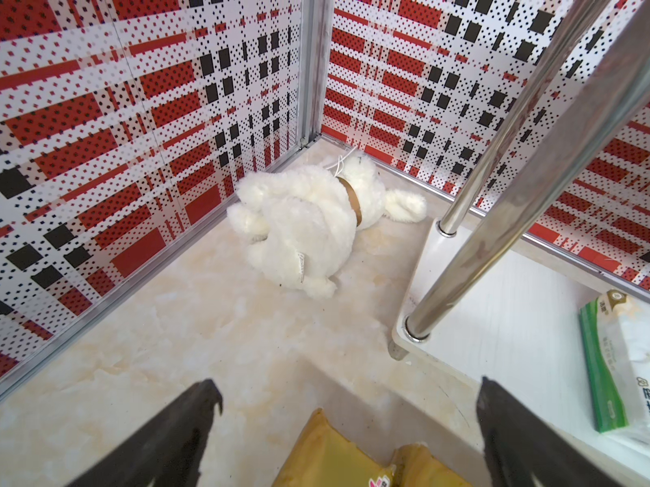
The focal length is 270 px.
[request] More than 89 mm between the camera and the shelf leg located at (476,253)? Write 1 for yes and 0 for no.
[reply] 1
[request] More than 600 mm between the camera and the white plush toy located at (312,224)? Write 1 for yes and 0 for no.
[reply] 0
[request] More than 97 mm between the camera and the point at (629,440)? Write 1 for yes and 0 for no.
[reply] 1
[request] More than 500 mm between the camera and the point at (307,219)? Write 1 for yes and 0 for no.
[reply] 0
